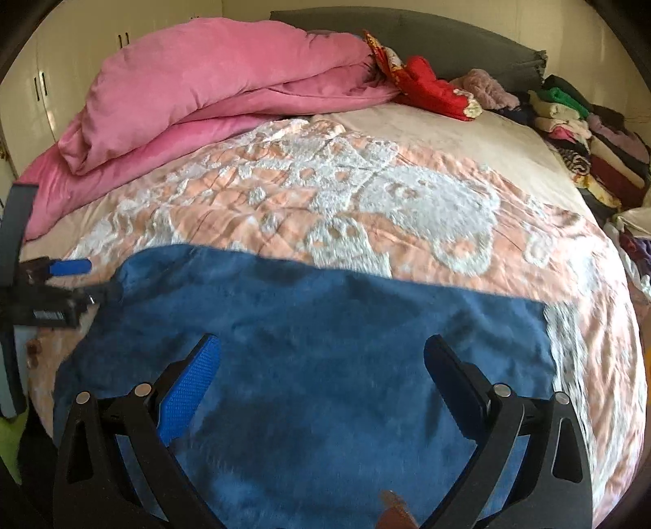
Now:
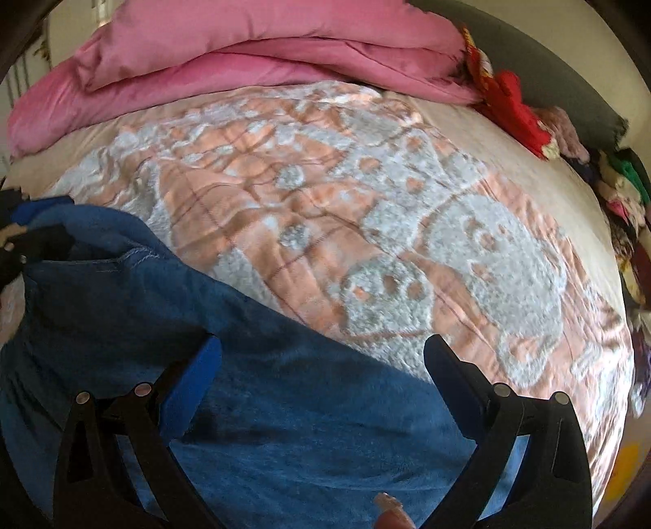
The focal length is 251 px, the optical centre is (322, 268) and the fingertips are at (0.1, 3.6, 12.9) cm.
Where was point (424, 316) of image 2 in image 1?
[364, 245]
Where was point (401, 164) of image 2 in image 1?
[330, 166]
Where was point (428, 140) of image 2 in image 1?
[347, 142]
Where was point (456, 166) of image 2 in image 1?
[373, 152]
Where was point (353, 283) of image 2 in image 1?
[311, 239]
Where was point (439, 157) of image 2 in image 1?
[358, 151]
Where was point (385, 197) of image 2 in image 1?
[322, 189]
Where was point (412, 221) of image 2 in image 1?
[344, 197]
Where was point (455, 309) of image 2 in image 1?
[386, 235]
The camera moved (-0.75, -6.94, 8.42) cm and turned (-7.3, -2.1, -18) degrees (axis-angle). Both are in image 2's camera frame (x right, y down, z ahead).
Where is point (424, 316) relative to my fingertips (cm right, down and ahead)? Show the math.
Same point in image 1: (364, 245)
Lens distortion: small
With the camera's turn undone = (364, 245) rotated by (7.3, 2.1, 18) degrees = (384, 228)
Disparity in y = 228 − 316 = -88 px
Pixels from centre = 228 − 268 = -40 px
Depth = (focal length × move down − pixels from centre × move ahead) ÷ disparity = (251 × (-6.94) − (-40) × 8.42) ÷ (-88) = (-1741.94 − (-336.8)) ÷ (-88) = -1405.14 ÷ (-88) = 16.0 cm
Right of the camera ≈ 6.9 cm
Down from the camera ≈ 3.3 cm
From the fingertips = (right, down, depth) − fingertips = (6.9, 3.3, 16.0) − (0.1, 3.6, 12.9) = (6.8, -0.3, 3.1) cm
Would the fingertips close on that exact spot? no
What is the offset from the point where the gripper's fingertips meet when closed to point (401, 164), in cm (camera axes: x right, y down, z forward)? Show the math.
Same point in image 1: (330, 166)
Lens distortion: too large to triangulate
Depth ≈ 23.8 cm
Right of the camera ≈ 8.3 cm
Down from the camera ≈ -10.9 cm
From the fingertips = (right, down, depth) − fingertips = (8.3, -10.9, 23.8) − (0.1, 3.6, 12.9) = (8.2, -14.5, 10.9) cm
Would the fingertips close on that exact spot? no
